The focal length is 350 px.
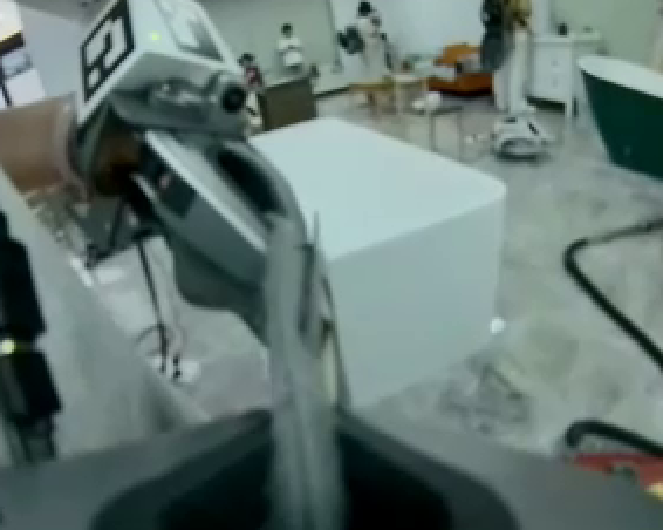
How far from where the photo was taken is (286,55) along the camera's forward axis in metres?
6.099

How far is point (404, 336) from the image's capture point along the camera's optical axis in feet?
3.236

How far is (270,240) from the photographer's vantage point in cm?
16.0

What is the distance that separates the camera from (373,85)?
4.122m

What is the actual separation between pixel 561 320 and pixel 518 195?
1075 mm

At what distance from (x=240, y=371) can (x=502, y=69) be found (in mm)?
3544

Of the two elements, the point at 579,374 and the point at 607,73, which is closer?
the point at 579,374

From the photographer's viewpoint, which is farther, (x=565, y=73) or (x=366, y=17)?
(x=366, y=17)

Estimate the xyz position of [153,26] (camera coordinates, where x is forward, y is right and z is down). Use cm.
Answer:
(14.9, -9.4, -12.5)

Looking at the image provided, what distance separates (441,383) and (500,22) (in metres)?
3.332

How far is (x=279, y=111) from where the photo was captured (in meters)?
3.095

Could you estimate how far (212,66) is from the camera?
0.187 m

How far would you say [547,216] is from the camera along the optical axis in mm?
1757

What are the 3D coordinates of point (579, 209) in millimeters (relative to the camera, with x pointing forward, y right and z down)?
(1760, 1412, -291)

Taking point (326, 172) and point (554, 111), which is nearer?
point (326, 172)

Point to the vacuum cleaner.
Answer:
(654, 474)

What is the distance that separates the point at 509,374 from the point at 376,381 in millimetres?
424

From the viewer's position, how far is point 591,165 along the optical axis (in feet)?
7.164
